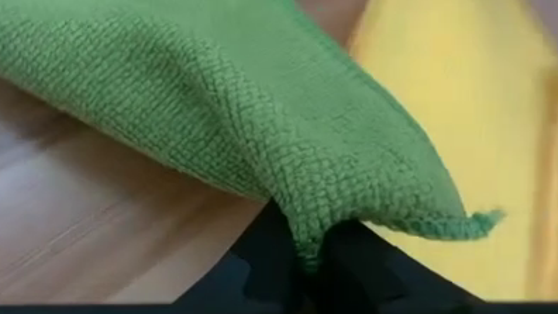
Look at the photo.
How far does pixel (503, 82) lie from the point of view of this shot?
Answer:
Approx. 211 millimetres
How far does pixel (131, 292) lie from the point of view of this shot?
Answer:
Approx. 121 millimetres
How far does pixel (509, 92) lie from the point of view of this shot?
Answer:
Approx. 212 millimetres
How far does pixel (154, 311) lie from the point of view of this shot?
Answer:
Approx. 35 millimetres
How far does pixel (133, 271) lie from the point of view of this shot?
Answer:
Approx. 123 millimetres
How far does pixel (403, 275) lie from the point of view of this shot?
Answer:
Approx. 67 millimetres
